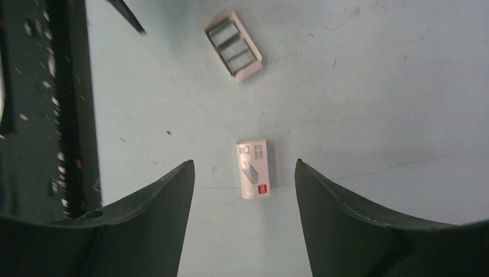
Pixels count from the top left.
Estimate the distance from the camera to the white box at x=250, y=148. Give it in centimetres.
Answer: Approx. 23.3cm.
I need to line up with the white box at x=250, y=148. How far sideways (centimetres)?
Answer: Right: 0.5cm.
